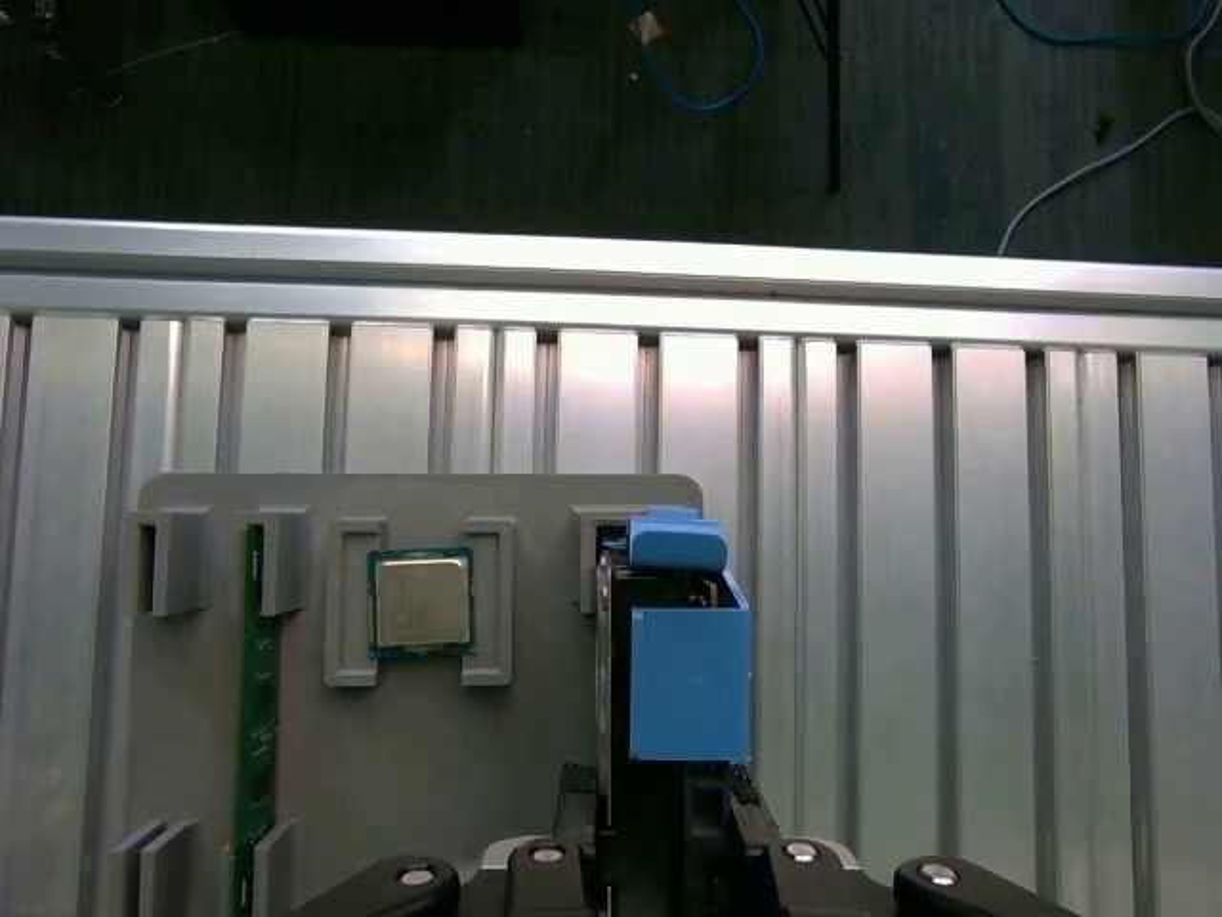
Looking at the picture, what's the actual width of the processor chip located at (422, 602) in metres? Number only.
0.035
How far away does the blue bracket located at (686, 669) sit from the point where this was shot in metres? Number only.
0.121
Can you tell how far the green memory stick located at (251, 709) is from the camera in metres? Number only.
0.247
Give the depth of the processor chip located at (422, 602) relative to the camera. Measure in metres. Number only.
0.261
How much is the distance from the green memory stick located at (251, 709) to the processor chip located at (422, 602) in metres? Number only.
0.064
